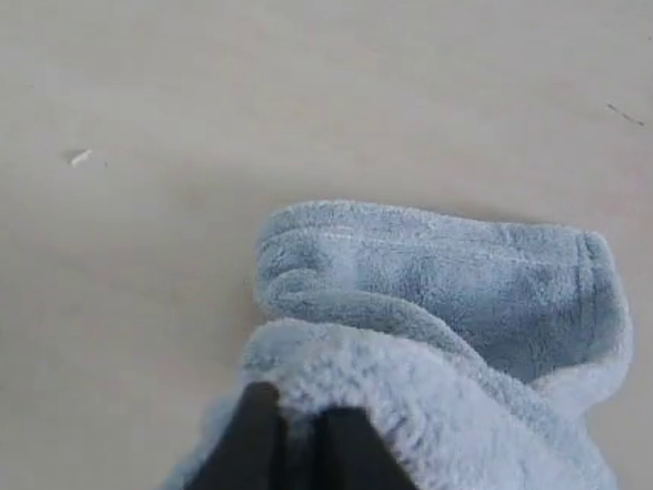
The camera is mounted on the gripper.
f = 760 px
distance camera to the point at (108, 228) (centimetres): 43.5
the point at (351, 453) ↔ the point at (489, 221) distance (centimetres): 32.6
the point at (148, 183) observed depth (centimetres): 44.7
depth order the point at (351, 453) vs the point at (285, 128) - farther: point at (285, 128)
